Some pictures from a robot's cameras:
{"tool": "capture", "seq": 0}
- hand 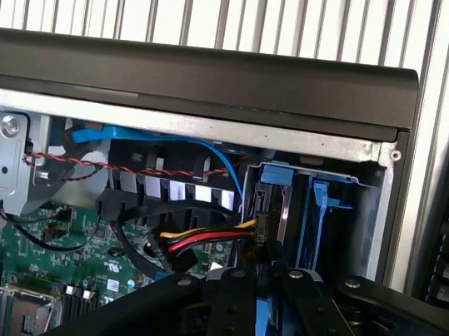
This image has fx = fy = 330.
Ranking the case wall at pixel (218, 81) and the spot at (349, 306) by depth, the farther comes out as the case wall at pixel (218, 81).
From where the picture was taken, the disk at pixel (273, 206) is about 18.4cm away.
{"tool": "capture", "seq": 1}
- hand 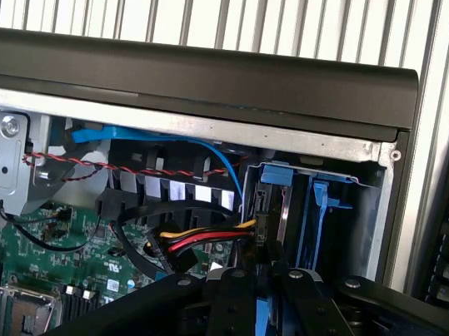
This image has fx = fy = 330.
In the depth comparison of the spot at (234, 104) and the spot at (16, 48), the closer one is the spot at (234, 104).
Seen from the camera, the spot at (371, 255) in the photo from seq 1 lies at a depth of 15.9cm.
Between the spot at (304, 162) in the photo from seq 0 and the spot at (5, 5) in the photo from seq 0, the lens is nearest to the spot at (304, 162) in the photo from seq 0.
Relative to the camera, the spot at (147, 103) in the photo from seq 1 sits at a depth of 17.6cm.
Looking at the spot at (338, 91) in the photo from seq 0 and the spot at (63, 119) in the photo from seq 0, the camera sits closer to the spot at (338, 91) in the photo from seq 0.
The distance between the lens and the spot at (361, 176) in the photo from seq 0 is 17.0cm.
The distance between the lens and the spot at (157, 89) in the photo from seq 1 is 17.4cm.
